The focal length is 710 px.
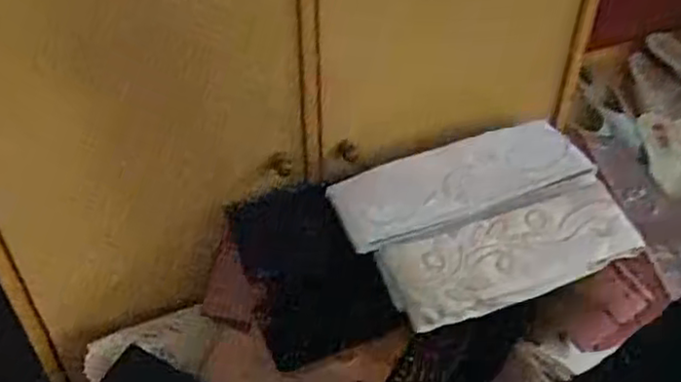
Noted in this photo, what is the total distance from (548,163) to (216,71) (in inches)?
15.10

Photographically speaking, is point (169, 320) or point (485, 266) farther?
point (169, 320)

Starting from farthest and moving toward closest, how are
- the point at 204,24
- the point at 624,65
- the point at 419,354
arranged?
the point at 624,65
the point at 419,354
the point at 204,24

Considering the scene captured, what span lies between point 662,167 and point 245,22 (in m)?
0.684

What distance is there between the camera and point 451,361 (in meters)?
0.718

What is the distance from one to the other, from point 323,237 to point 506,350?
221 millimetres

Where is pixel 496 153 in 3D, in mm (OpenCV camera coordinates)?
(177, -43, 811)

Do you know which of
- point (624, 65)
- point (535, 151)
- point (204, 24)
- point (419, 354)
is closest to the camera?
point (204, 24)

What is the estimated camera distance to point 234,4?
58.9cm

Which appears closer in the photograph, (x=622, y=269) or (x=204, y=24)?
(x=204, y=24)

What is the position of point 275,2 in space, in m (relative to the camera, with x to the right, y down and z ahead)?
(-0.054, -0.156, 0.589)

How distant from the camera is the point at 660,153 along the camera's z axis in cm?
102.2

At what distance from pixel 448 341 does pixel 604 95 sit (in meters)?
0.706

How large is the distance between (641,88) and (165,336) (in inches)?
36.97

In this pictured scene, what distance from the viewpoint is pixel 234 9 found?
1.965 feet

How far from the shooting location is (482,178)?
787mm

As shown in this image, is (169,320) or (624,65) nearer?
(169,320)

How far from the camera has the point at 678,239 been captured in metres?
0.843

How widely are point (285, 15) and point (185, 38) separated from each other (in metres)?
0.108

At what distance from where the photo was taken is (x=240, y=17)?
616 mm

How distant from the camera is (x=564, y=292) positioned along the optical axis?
2.443 feet

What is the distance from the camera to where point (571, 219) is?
2.500 feet

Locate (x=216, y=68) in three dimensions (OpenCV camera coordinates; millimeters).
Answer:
(-125, -123, 718)
